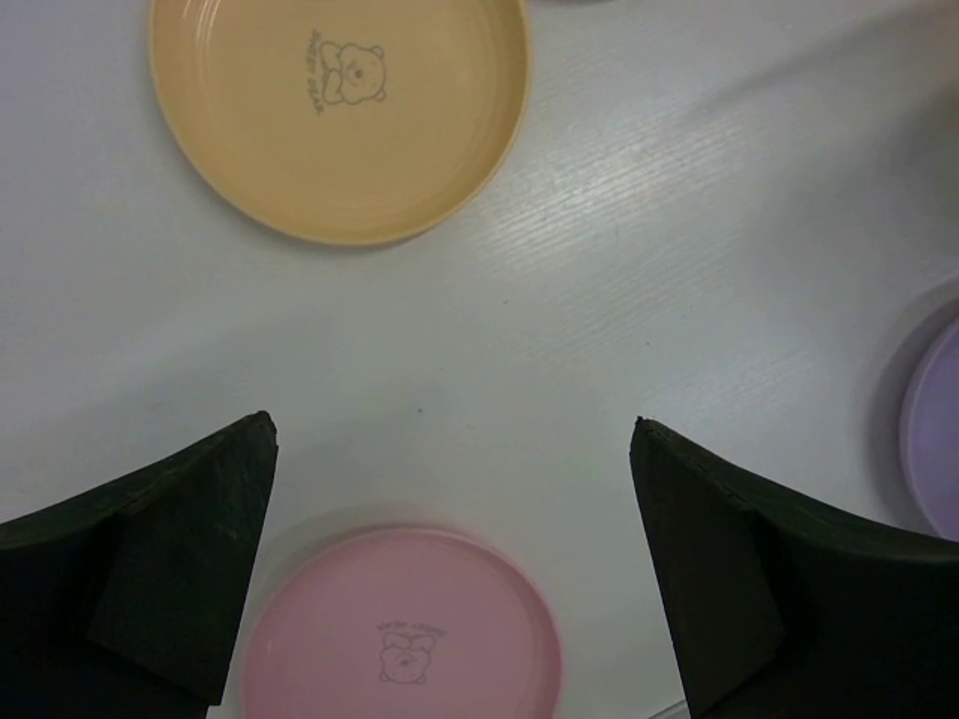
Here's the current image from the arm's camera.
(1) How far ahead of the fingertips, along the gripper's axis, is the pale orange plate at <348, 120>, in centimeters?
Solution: 24.0cm
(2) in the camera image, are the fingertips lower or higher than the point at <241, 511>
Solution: Higher
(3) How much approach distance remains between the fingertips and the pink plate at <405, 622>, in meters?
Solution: 0.031m
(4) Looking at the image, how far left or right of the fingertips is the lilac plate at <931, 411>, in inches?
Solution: 12.4in right
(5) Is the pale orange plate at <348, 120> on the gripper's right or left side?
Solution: Left
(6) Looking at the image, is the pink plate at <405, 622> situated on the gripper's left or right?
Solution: Left
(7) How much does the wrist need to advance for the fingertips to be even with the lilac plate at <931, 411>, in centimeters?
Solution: 14.6cm
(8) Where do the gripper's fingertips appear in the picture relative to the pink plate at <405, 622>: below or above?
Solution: Above
